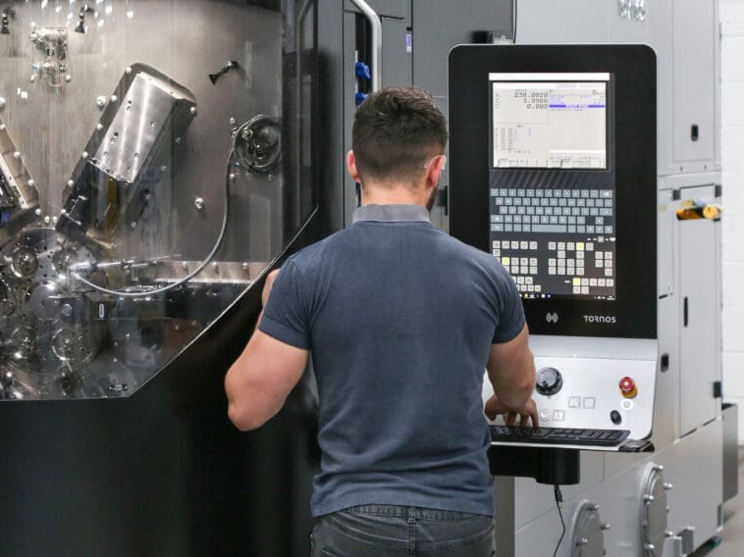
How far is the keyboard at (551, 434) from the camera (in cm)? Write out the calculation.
Edge pixels: (490, 434), (627, 438)
Physical span ≈ 26.7 cm
Apparent span = √((627 - 490)² + (438 - 434)²) = 137 px
Focal length ≈ 2480 px
Distance from the camera = focal length · physical span / apparent span = 2480 · 26.7 / 137 = 483.3 cm
